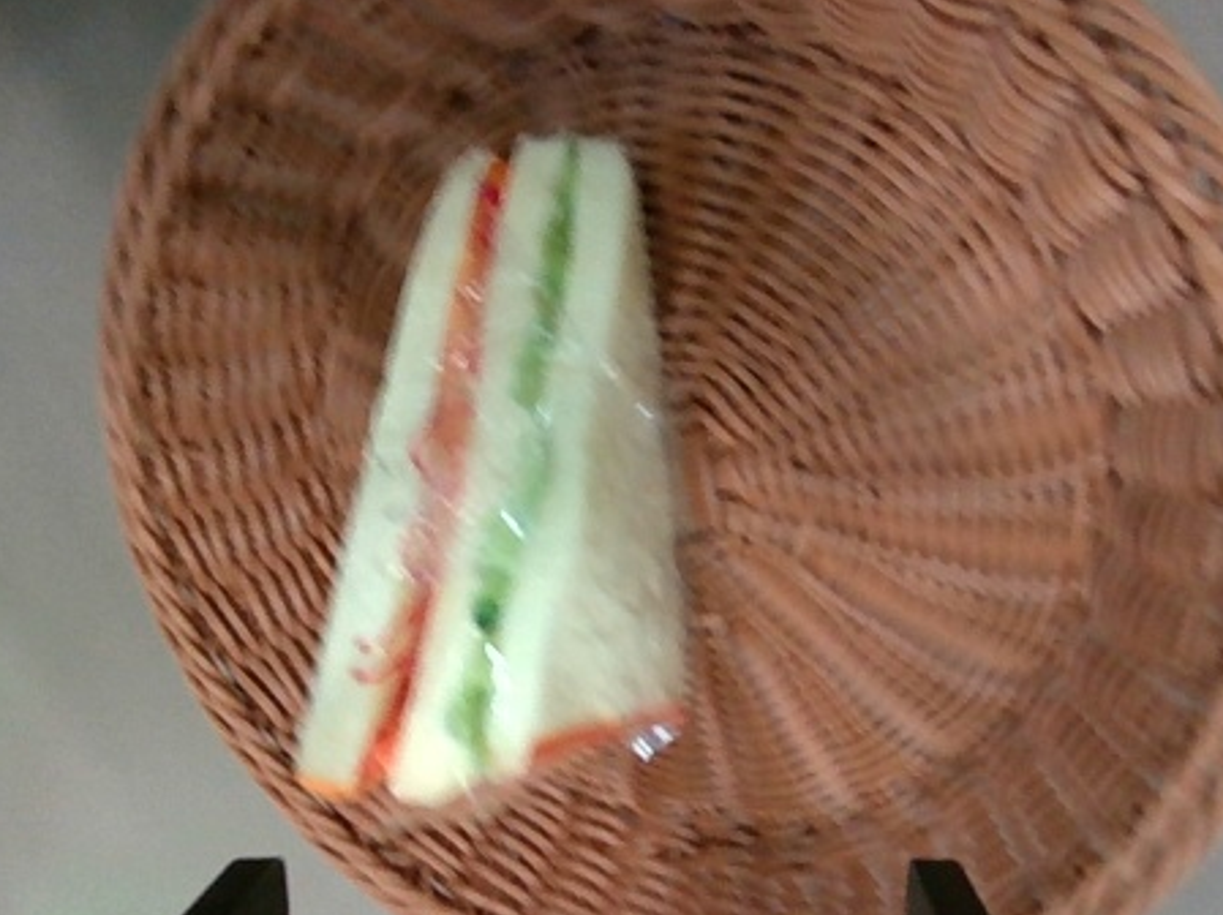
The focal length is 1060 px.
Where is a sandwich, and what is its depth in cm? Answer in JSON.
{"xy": [510, 491], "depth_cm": 20.2}
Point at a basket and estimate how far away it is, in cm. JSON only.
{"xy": [1041, 396], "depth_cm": 24.8}
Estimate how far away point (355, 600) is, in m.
0.198
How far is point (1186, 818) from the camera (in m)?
0.228
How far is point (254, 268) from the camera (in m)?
0.281
